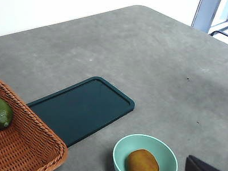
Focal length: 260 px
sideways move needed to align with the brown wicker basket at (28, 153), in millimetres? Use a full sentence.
The left/right gap between the gripper fingers and the brown wicker basket at (28, 153) measures 127 mm left.

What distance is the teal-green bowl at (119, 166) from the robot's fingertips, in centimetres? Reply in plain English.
Straight-line range from the fingertips to the teal-green bowl at (119, 166): 39.9 cm.

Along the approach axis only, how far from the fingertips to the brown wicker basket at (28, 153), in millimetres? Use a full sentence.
The forward offset of the brown wicker basket at (28, 153) from the gripper's fingertips along the gripper's axis is 342 mm.

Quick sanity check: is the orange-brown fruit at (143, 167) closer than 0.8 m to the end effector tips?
Yes.

